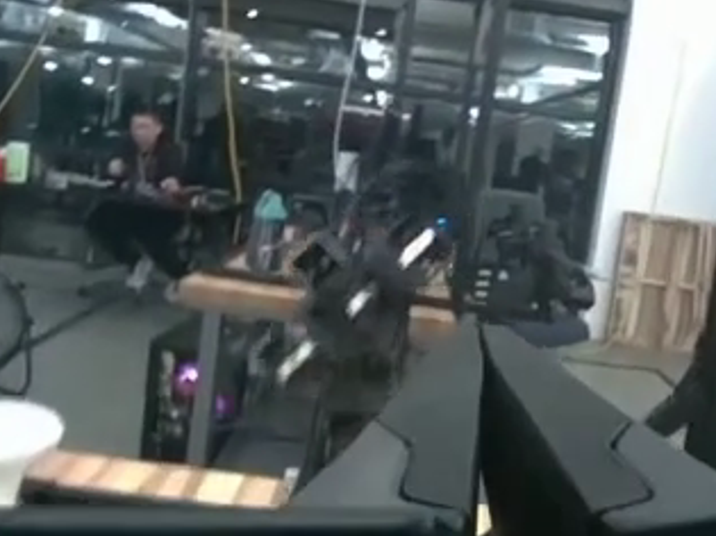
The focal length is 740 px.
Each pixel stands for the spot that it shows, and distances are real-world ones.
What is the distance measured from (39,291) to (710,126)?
3.892m

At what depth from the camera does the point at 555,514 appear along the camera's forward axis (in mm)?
69

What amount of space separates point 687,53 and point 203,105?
276.3 centimetres

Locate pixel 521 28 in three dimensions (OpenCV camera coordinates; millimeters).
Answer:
(967, -1411, 4194)

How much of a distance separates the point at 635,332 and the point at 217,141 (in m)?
2.704

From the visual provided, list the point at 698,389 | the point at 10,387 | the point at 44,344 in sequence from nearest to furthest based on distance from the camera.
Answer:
the point at 698,389, the point at 10,387, the point at 44,344

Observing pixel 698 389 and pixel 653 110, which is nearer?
pixel 698 389

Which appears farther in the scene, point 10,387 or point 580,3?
point 580,3

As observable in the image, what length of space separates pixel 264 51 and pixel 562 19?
1733mm

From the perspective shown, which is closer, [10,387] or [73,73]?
[10,387]

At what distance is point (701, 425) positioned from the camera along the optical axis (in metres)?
0.729

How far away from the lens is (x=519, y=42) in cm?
420.7

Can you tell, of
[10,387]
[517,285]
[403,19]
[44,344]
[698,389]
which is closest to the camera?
[698,389]

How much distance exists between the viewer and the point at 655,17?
159.22 inches

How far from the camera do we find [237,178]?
405.8 cm

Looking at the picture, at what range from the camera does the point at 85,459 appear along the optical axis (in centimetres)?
93.9

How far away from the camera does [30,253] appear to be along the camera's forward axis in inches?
157.26

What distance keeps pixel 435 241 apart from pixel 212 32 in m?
3.759

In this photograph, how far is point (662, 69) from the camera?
4076 millimetres

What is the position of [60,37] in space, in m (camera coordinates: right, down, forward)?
(-1.603, -1.255, 4.059)

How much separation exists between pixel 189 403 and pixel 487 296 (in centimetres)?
104.1

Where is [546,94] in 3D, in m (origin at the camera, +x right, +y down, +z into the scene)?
(1.116, -1.024, 4.210)

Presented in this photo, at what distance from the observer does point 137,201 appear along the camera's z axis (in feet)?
12.643
